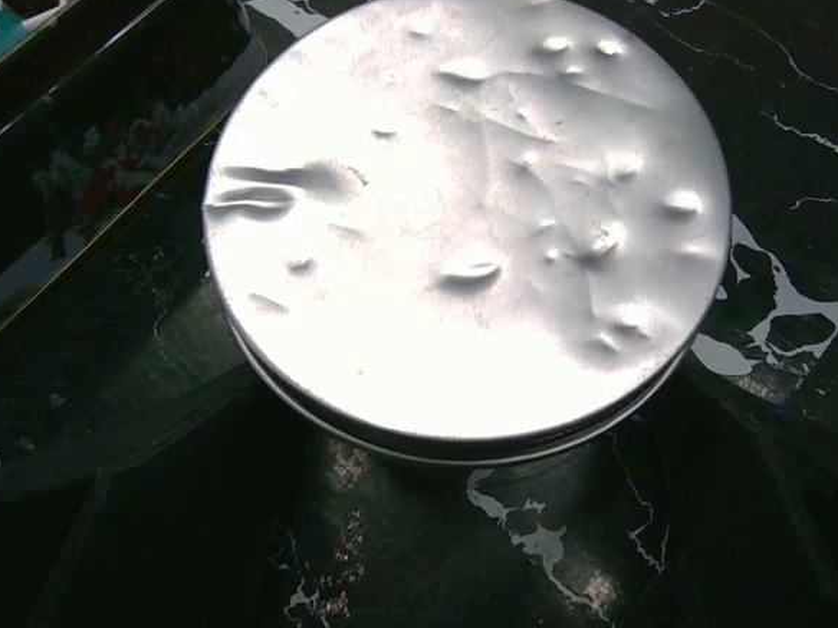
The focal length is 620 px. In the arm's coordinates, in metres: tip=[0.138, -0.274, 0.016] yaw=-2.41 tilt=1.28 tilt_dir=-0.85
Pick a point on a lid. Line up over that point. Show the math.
Lid: pixel (469, 193)
Spot straight below the gripper: (476, 363)
Offset right in the picture ≈ -0.003 m
Offset up in the picture ≈ 0.008 m
Picture right, in the arm's axes = (cos(yaw), sin(yaw)) = (cos(-2.41), sin(-2.41)) = (-0.744, -0.668)
Picture up, in the arm's axes = (-sin(yaw), cos(yaw)) = (0.668, -0.744)
Move = offset right × picture right + offset up × picture up = -0.003 × (-0.744, -0.668) + 0.008 × (0.668, -0.744) = (0.008, -0.004) m
Target = tip + move = (0.138, -0.274) + (0.008, -0.004) = (0.146, -0.278) m
Length of the move = √(0.008² + (-0.004)²) = 0.009 m
Lined up before moving (within 0.02 m)? 0.009 < 0.02, so yes
